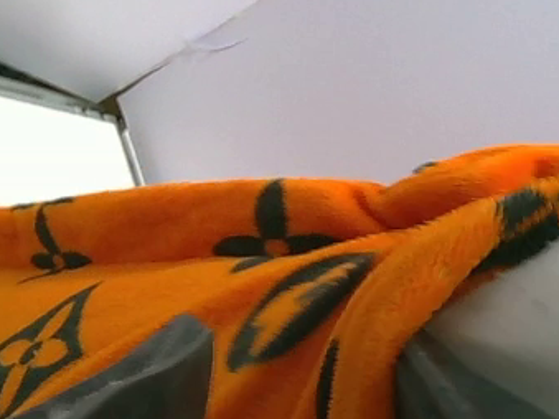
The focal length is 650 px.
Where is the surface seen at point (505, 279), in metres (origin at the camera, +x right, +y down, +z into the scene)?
(0.040, 0.013, 0.114)

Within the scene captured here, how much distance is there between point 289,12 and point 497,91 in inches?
9.75

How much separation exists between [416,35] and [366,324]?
590mm

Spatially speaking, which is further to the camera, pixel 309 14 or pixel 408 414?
pixel 309 14

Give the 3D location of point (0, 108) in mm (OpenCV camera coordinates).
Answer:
(-273, -99, 650)

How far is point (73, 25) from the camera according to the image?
69.7 cm

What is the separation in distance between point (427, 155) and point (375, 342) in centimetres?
55.8

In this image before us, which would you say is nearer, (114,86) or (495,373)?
(495,373)

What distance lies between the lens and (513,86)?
1.987 feet

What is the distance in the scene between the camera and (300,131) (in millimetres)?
712

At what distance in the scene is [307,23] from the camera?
0.713 meters

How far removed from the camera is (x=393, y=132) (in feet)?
2.171

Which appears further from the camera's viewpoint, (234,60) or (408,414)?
(234,60)

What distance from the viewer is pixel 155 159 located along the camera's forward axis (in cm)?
81.0

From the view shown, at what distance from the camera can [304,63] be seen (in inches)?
28.09

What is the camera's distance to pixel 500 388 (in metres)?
0.094

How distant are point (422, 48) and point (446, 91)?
0.165 feet

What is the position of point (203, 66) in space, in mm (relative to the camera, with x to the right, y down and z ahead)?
(-89, -168, 778)

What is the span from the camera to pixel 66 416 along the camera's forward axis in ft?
0.275

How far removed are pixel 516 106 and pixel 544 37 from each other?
66 millimetres

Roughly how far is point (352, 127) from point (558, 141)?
0.205 m
